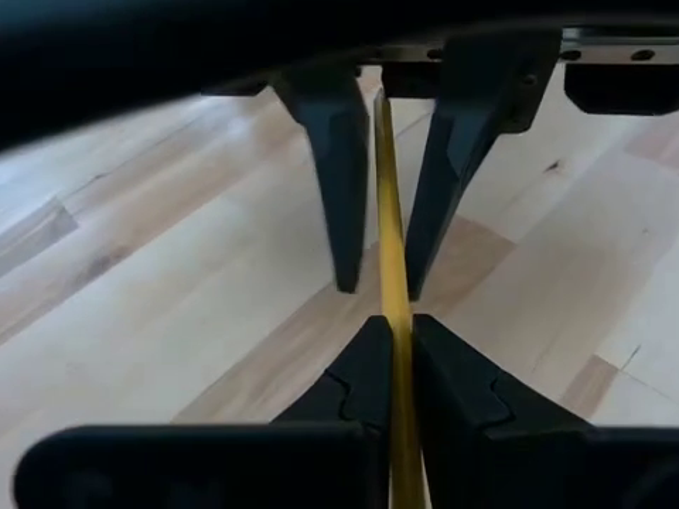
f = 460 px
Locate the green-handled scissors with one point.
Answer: not in this picture
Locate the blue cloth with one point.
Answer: not found
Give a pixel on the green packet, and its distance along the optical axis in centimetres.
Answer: no green packet in this image
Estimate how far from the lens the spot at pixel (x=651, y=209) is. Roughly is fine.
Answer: 17 cm
